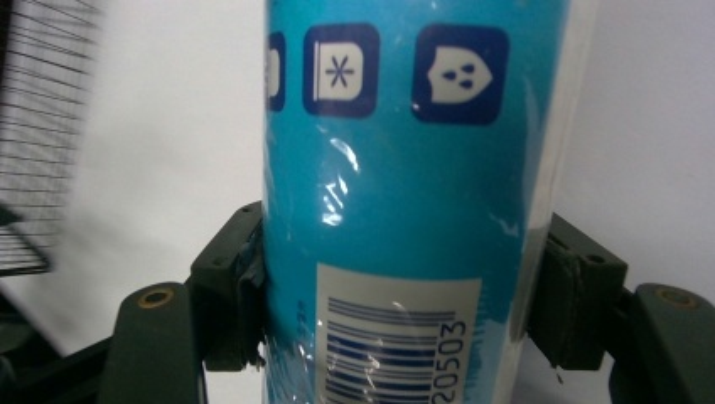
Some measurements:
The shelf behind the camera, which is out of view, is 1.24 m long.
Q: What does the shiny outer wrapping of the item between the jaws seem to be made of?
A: Clear plastic film
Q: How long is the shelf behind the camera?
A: The shelf behind the camera is 1.24 m long.
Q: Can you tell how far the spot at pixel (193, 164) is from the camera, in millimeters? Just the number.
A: 237
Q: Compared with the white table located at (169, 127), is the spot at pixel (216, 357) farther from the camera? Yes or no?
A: No
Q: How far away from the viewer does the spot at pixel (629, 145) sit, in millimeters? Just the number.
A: 120
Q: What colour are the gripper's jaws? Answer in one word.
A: Black
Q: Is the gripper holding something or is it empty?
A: The gripper is holding a wrapped item between its jaws.
